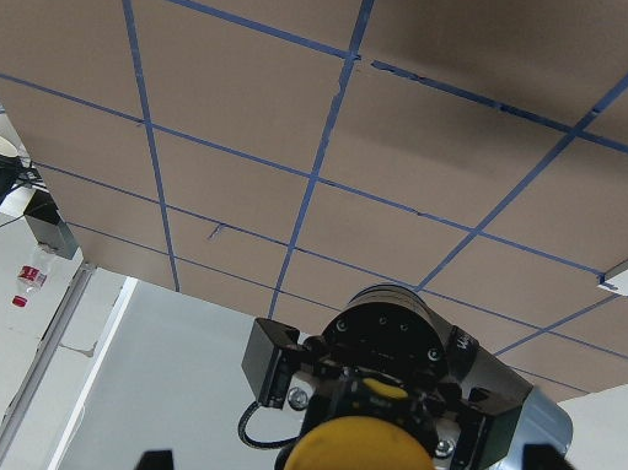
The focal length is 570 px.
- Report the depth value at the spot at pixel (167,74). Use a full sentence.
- The spot at pixel (167,74) sits 68.0 cm from the camera.
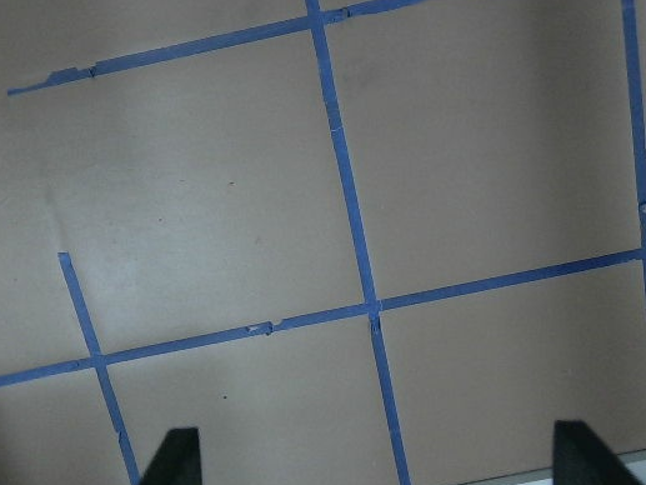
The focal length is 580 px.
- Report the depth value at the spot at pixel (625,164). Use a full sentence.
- The spot at pixel (625,164) sits 46.8 cm from the camera.
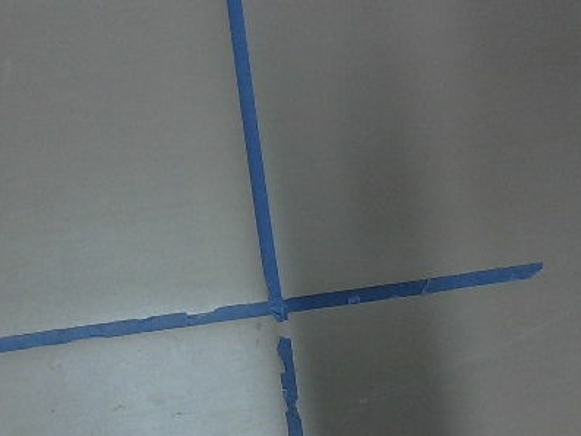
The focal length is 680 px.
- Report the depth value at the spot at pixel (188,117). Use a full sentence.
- The spot at pixel (188,117) sits 46.5 cm from the camera.
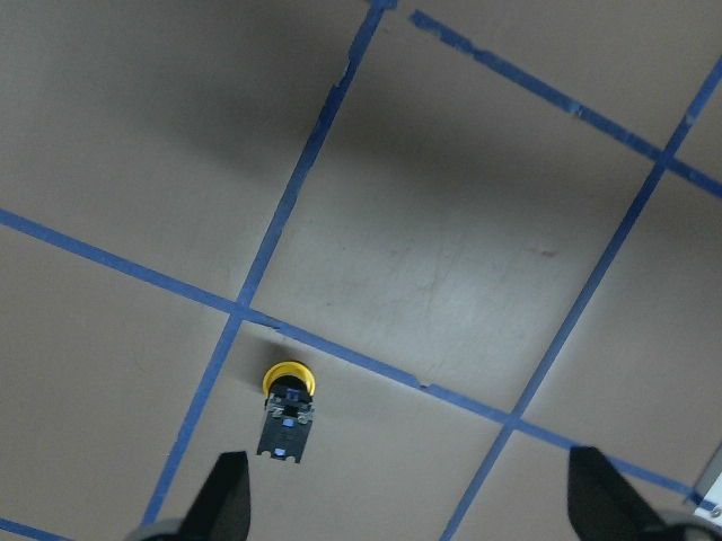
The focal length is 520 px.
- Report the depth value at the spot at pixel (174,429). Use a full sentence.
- The spot at pixel (174,429) sits 40.7 cm from the camera.
